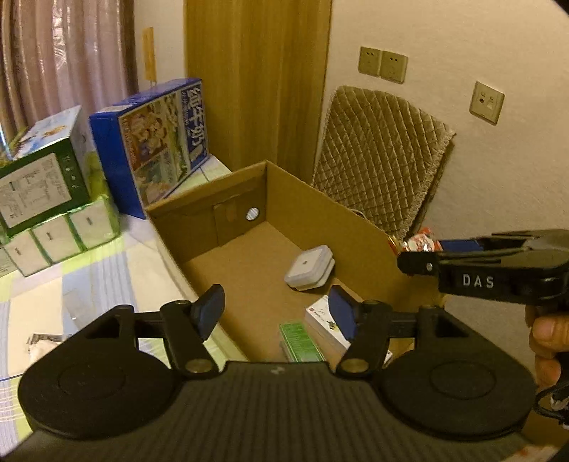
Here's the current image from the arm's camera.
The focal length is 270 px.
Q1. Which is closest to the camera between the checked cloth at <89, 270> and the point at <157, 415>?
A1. The point at <157, 415>

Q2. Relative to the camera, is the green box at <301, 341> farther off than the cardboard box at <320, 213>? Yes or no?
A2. No

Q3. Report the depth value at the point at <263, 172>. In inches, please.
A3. 17.2in

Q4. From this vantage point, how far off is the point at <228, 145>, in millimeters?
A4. 776mm

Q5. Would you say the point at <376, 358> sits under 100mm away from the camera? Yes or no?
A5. Yes

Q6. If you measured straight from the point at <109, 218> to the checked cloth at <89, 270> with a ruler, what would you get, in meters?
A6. 0.106m

